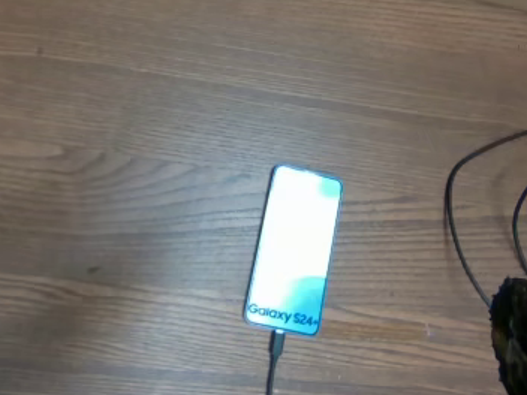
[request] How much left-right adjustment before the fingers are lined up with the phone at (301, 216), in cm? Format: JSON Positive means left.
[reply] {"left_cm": -7.5}
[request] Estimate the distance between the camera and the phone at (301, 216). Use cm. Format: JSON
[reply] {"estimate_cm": 49.4}
